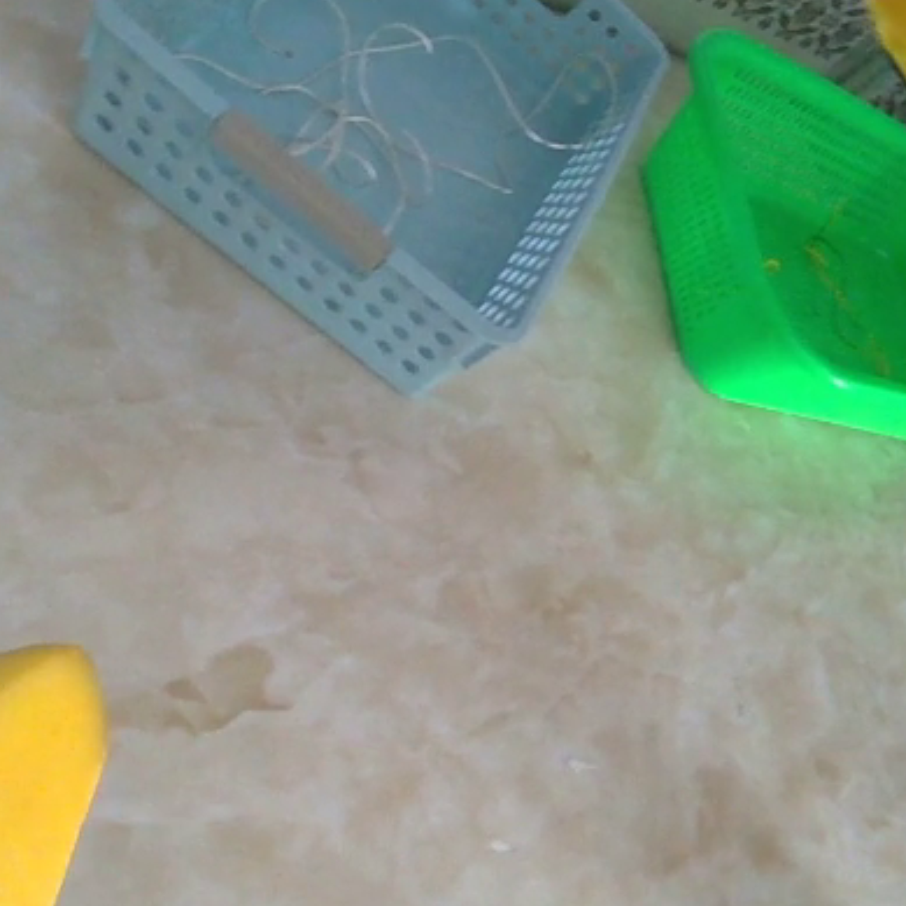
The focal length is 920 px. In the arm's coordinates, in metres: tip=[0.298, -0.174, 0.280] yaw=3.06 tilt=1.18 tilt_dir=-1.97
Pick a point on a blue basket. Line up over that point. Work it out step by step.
Blue basket: pixel (173, 147)
Going straight down, the gripper lands at: (7, 894)
Error right in the picture ≈ -0.030 m, ignoring height (the point only appears right of the landing spot because of the viewpoint)
Error up in the picture ≈ 0.260 m
Picture right, in the arm's axes = (cos(yaw), sin(yaw)) = (cos(3.06), sin(3.06)) = (-0.997, 0.082)
Picture up, in the arm's axes = (-sin(yaw), cos(yaw)) = (-0.082, -0.997)
Move = error right · picture right + error up · picture up = -0.030 · (-0.997, 0.082) + 0.260 · (-0.082, -0.997) = (0.009, -0.262) m
New position = tip + move = (0.298, -0.174) + (0.009, -0.262) = (0.307, -0.436) m
Length of the move = √(0.009² + (-0.262)²) = 0.262 m
Lined up already (within 0.02 m)? 0.262 ≥ 0.02, so no
